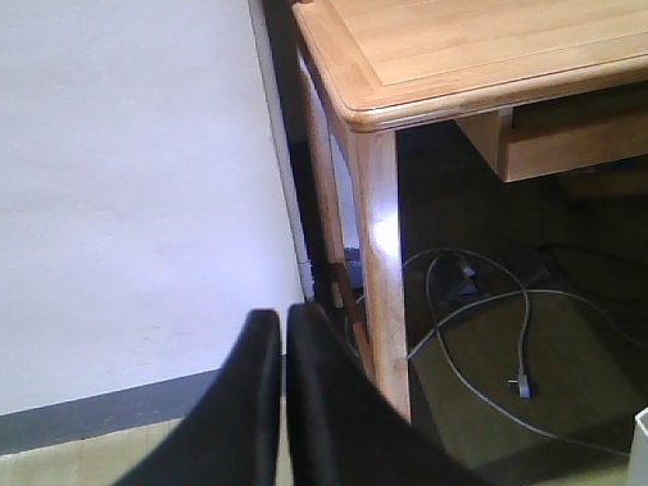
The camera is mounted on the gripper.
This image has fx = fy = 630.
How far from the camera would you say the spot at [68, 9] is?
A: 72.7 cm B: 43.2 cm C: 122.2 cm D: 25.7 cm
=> A
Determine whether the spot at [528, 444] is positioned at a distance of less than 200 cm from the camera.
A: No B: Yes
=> B
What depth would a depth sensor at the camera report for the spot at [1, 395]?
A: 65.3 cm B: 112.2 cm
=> B
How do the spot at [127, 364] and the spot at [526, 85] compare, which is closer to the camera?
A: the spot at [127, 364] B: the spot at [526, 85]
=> B
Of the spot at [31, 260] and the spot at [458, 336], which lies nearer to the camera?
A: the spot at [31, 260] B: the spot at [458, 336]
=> A
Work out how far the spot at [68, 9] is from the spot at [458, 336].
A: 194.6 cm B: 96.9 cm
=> B
